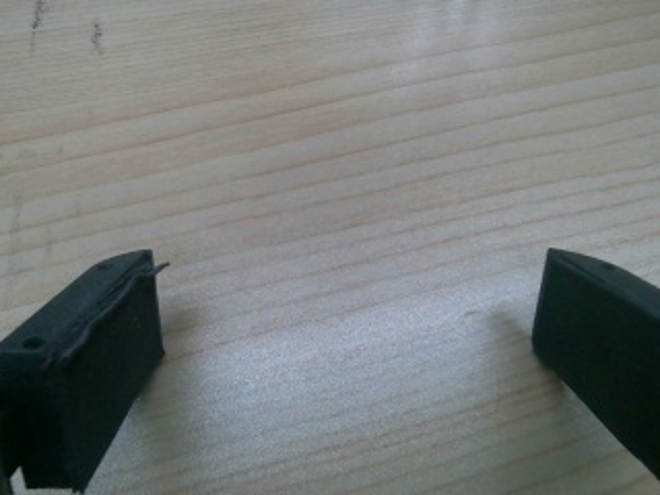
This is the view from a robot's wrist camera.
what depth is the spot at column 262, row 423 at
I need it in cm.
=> 9.5
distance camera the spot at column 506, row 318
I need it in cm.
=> 10.9
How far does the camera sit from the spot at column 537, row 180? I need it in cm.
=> 12.7
